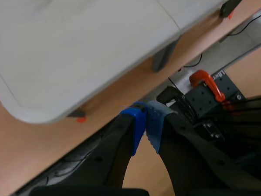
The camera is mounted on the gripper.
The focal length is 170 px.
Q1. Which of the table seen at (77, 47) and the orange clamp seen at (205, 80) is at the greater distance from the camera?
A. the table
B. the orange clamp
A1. B

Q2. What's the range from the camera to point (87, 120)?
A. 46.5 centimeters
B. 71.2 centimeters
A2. A

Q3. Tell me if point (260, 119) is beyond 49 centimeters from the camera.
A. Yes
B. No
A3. B

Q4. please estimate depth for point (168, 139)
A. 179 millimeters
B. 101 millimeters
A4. B

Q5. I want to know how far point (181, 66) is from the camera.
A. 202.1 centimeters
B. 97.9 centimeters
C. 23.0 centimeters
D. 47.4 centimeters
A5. D

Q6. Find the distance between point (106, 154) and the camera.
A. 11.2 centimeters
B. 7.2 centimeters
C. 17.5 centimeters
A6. B

